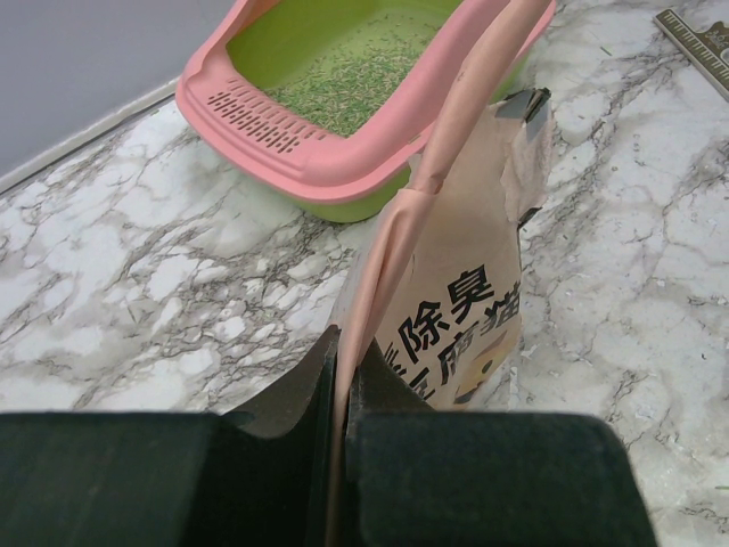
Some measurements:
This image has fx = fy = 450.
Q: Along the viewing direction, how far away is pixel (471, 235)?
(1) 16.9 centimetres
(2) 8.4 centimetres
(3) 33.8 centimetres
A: (1)
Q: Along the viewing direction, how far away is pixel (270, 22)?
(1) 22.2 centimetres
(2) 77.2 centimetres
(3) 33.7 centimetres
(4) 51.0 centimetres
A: (4)
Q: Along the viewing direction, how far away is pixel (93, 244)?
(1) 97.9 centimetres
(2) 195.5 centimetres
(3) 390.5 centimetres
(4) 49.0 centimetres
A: (4)
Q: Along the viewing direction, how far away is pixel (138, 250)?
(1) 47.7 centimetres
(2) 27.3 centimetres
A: (1)
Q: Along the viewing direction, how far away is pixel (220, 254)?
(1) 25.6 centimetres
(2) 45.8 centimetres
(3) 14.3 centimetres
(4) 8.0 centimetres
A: (2)
